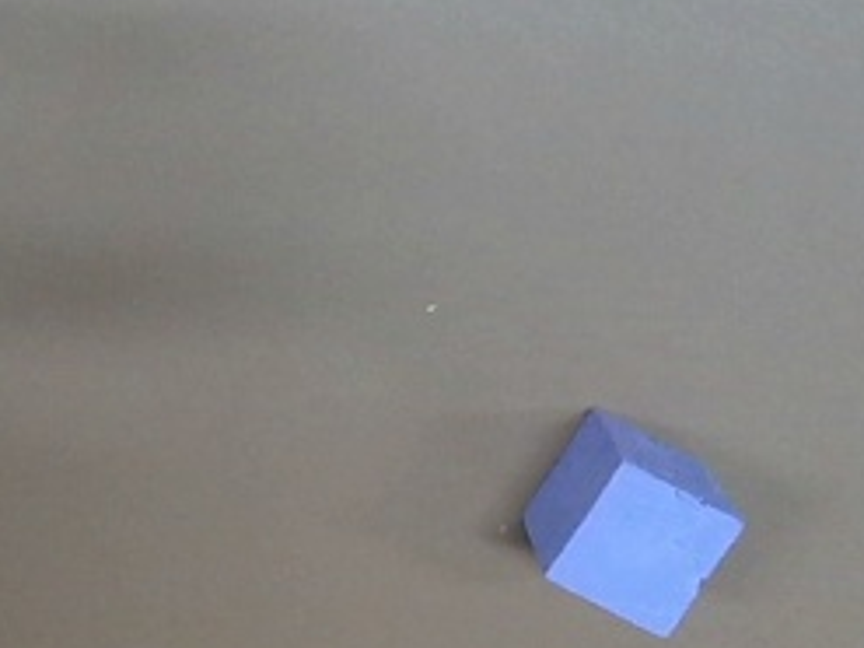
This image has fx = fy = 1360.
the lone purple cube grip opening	3.1in
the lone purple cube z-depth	21.1in
